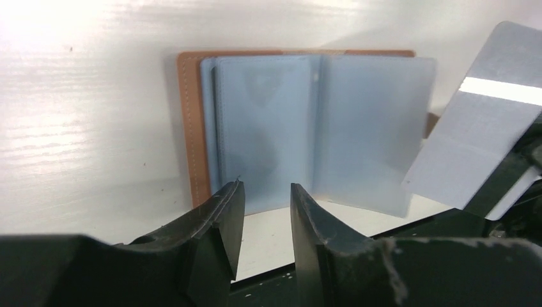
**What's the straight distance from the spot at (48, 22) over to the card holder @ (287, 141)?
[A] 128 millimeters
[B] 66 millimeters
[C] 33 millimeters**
[A] 128 millimeters

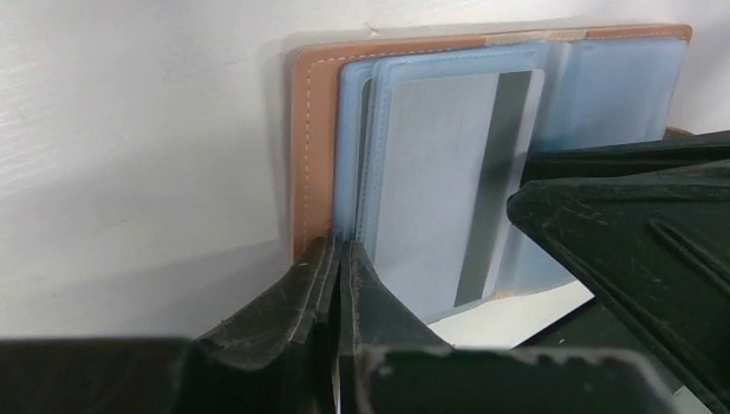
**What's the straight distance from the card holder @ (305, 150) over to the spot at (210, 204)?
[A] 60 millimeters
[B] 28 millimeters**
[B] 28 millimeters

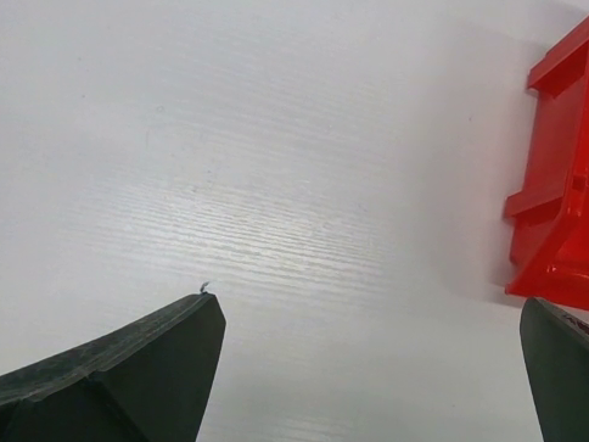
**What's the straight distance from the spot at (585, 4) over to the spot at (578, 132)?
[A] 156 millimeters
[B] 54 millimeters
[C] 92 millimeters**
[A] 156 millimeters

